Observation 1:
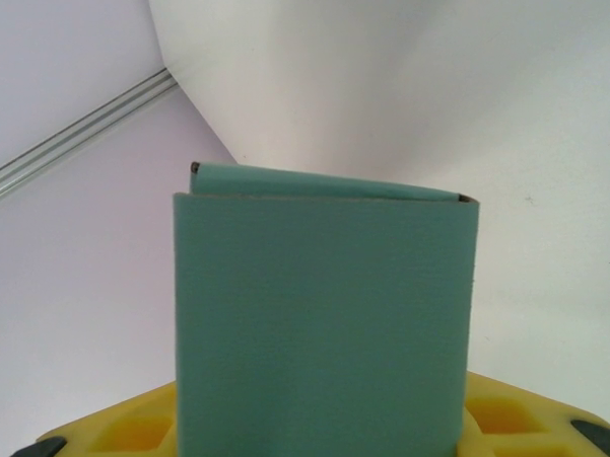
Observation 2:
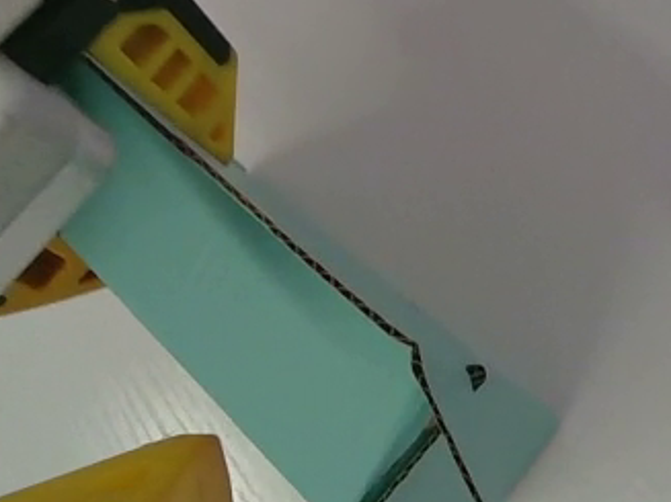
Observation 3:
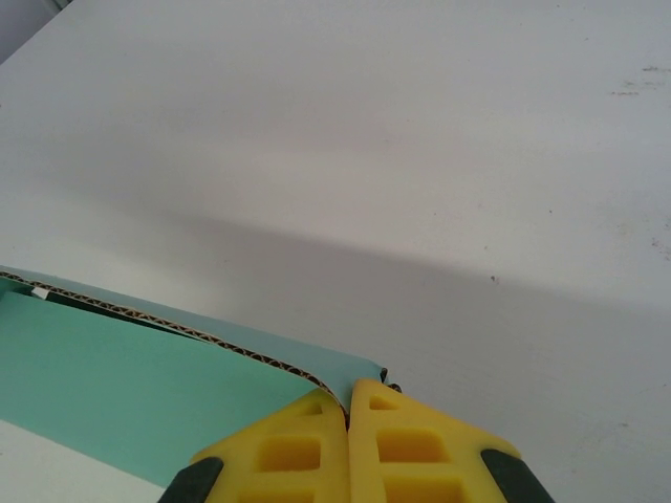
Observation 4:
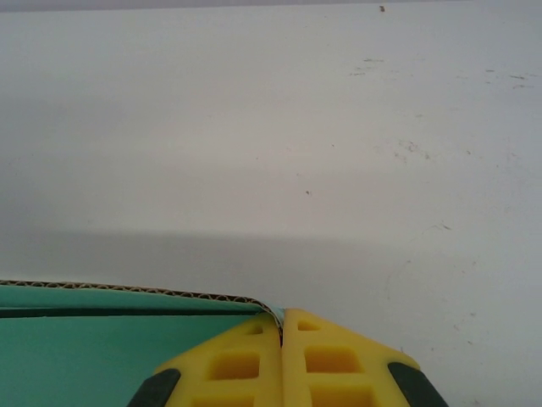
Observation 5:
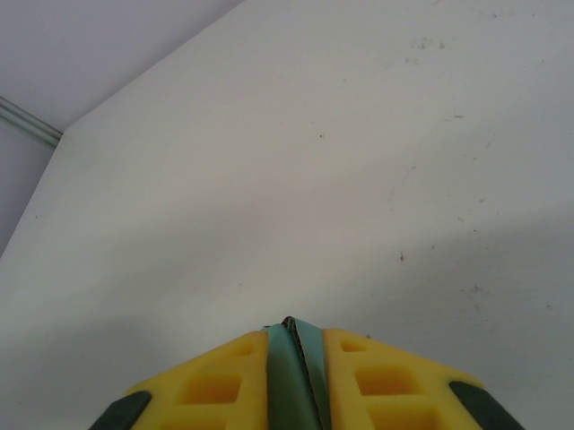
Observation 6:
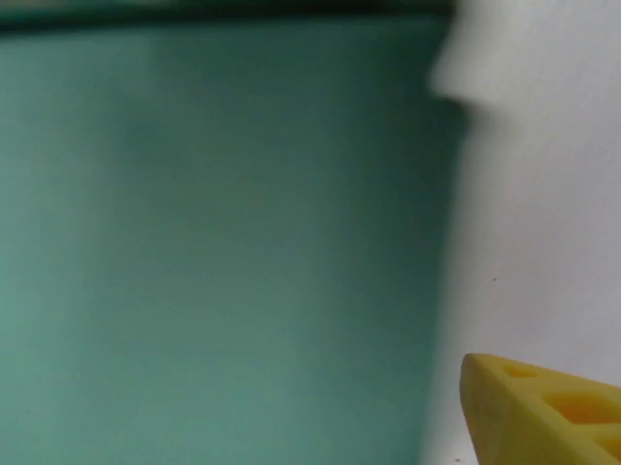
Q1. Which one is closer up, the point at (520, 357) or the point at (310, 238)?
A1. the point at (310, 238)

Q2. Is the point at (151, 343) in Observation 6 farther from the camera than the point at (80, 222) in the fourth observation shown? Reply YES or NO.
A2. NO

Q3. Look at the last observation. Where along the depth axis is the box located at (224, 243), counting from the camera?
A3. 133 millimeters

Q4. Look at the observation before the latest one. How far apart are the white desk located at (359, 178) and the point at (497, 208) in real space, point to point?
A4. 87 millimeters

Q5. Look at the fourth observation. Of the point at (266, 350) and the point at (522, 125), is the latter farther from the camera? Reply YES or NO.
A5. YES

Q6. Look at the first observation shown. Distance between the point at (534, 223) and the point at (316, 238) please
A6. 212 millimeters

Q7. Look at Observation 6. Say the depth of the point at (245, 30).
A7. 106 millimeters

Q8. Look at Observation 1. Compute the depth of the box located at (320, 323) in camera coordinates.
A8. 56 millimeters

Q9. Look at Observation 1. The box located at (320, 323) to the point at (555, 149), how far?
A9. 178 millimeters

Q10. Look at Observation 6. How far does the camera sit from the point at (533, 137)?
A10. 116 millimeters

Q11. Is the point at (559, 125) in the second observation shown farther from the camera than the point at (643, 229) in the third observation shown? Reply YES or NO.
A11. YES

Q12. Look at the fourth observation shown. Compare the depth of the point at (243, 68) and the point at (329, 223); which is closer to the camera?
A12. the point at (329, 223)

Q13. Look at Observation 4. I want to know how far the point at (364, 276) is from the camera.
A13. 215 millimeters

